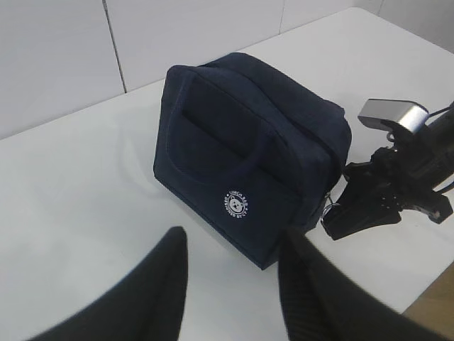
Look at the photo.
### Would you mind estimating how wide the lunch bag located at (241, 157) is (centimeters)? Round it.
Roughly 23 cm

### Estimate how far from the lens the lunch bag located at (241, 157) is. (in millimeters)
Roughly 386 mm

